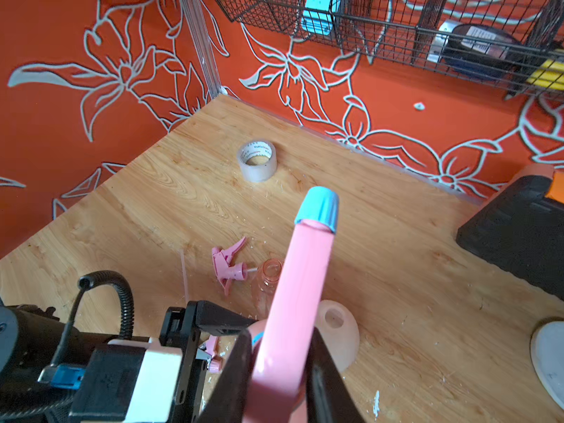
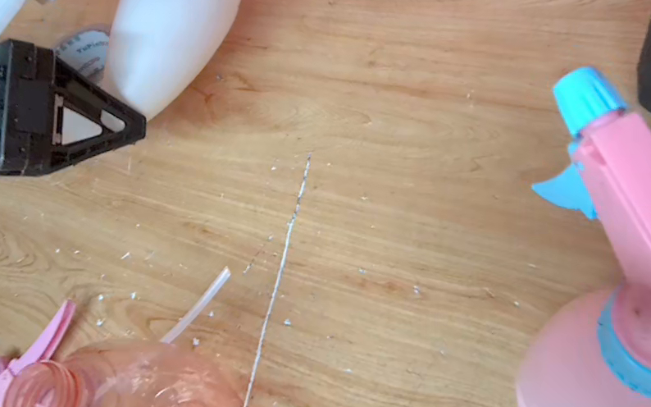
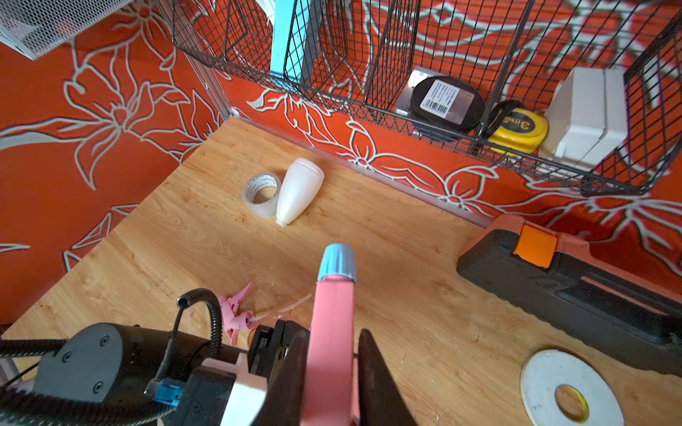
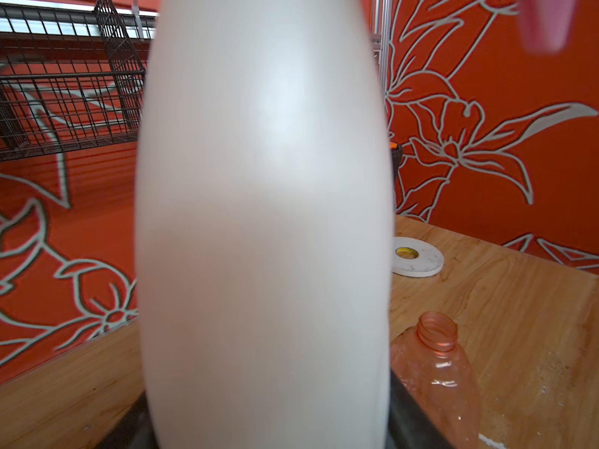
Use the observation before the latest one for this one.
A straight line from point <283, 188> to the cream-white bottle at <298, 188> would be 4 cm long.
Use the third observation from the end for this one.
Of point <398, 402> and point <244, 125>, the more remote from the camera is point <244, 125>.
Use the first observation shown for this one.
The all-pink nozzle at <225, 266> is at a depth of 45 cm.
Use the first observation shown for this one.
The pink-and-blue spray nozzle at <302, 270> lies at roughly 8 cm from the camera.
